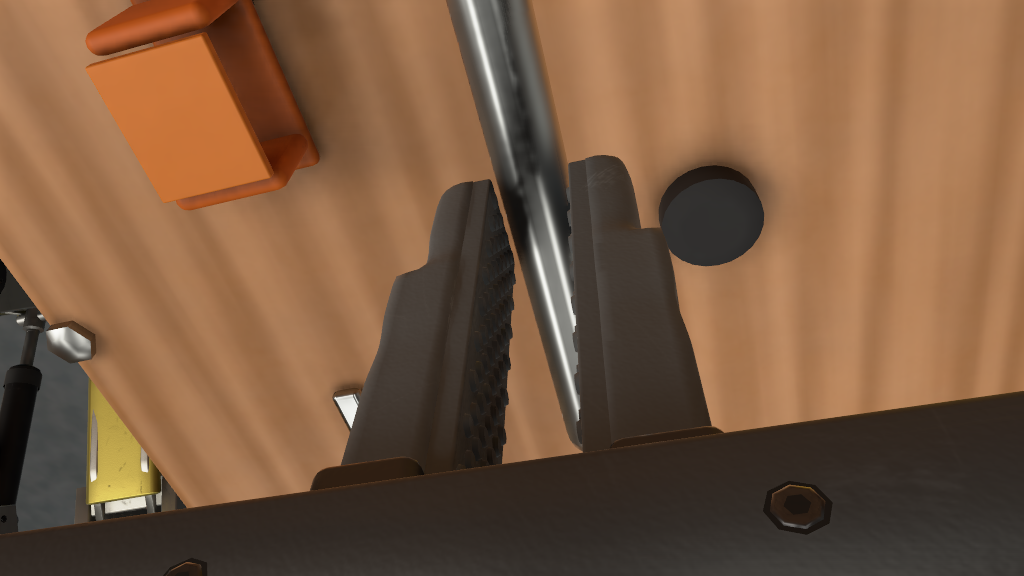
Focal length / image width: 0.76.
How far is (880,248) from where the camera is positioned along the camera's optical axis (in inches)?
15.55

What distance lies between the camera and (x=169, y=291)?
426 millimetres

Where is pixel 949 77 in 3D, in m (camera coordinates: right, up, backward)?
(0.193, 0.093, -0.344)

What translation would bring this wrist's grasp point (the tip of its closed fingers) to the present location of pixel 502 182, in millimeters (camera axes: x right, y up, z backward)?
(-7, 5, 6)

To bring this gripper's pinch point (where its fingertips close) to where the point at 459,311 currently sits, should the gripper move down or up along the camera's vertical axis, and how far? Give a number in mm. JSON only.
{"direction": "down", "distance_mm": 18}

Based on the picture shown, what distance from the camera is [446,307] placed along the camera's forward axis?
11.3 cm

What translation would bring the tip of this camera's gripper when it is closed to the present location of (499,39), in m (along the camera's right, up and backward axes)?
(-0.008, 0.027, 0.023)

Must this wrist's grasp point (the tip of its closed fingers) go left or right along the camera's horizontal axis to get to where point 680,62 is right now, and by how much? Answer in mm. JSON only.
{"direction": "right", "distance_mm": 69}

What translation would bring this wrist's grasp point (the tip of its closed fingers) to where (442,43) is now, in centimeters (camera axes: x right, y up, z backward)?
(-3.6, 9.3, -19.1)

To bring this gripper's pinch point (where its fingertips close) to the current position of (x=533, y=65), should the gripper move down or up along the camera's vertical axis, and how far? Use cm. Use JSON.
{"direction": "up", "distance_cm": 2.4}

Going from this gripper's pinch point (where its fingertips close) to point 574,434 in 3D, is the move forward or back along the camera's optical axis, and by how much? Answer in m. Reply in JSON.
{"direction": "forward", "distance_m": 0.030}

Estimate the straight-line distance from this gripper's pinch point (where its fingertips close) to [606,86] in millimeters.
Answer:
217

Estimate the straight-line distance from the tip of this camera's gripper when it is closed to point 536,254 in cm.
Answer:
0.8

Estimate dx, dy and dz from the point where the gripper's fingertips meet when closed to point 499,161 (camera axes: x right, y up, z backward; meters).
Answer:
(-0.008, 0.009, 0.009)

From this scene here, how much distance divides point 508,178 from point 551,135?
0.01 metres

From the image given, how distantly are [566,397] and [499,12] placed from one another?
0.280 feet

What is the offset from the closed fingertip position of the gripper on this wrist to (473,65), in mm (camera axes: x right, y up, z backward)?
(-12, 24, 19)

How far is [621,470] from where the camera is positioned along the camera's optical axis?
64mm

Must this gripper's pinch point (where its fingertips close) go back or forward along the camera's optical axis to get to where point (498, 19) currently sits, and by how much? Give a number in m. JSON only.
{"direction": "back", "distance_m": 0.024}
